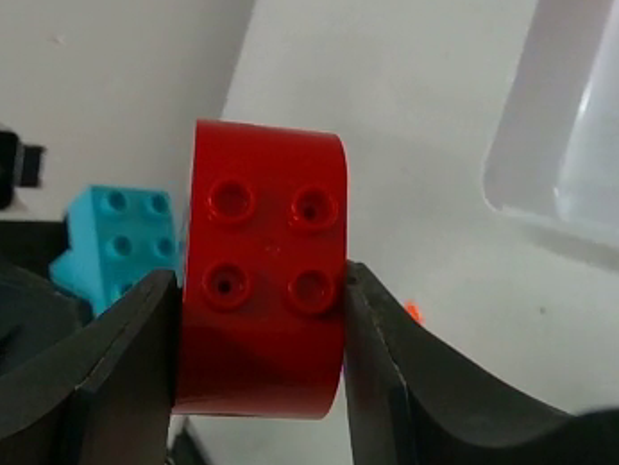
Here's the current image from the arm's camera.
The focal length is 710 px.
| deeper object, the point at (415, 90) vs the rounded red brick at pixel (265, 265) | The point at (415, 90). |
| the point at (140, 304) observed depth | 120 millimetres. |
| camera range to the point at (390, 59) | 451 millimetres. |
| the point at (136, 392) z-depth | 103 millimetres. |
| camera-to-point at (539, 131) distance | 298 millimetres. |
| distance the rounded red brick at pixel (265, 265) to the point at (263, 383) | 22 millimetres. |
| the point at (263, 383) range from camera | 132 millimetres. |
